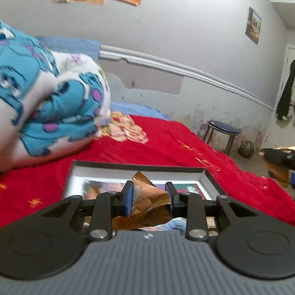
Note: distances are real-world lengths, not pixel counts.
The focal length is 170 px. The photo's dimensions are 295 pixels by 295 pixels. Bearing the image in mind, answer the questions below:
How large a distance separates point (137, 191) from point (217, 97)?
1748 millimetres

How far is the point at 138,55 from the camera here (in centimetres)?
112.9

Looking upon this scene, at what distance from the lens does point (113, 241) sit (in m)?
0.057

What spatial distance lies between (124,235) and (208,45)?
66.30 inches

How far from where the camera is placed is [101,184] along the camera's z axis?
336mm

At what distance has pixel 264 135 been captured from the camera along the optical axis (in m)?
2.459

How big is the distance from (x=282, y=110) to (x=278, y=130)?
1.152 feet

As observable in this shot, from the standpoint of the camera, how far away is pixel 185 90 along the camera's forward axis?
1424mm

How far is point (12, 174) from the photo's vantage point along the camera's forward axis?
27.9 centimetres

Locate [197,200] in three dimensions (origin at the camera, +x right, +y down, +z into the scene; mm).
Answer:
(29, 31, 91)

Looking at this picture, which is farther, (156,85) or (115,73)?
(156,85)

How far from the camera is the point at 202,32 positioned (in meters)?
1.208

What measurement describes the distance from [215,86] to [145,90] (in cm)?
77.6

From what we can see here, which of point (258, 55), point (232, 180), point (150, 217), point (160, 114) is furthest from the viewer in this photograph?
point (258, 55)

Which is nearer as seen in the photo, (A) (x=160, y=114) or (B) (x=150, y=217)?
(B) (x=150, y=217)

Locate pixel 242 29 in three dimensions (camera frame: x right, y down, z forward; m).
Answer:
(1.077, -1.336, 1.334)

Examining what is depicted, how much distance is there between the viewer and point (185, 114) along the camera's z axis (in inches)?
60.54
